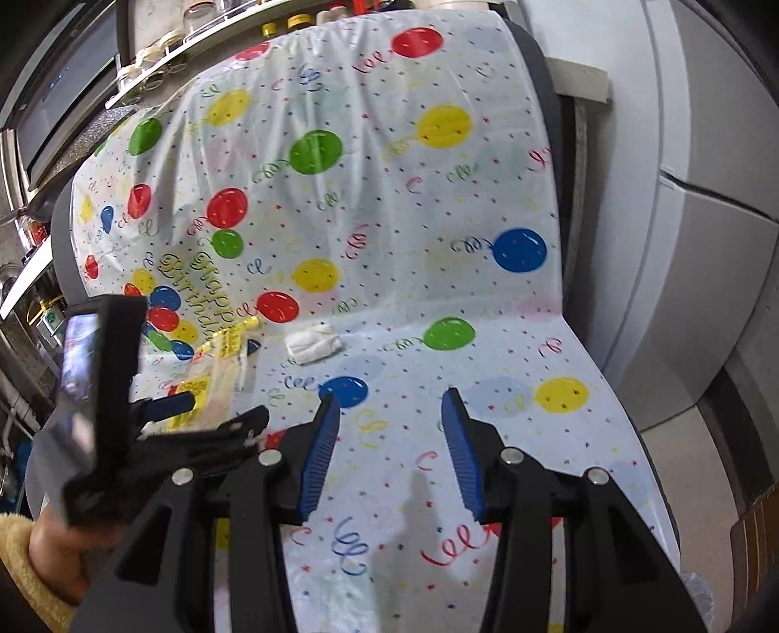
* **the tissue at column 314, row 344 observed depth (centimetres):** 29.0
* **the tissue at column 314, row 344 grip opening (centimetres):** 5.4
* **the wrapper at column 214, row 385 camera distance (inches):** 10.5
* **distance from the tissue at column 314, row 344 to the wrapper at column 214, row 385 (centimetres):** 11.6
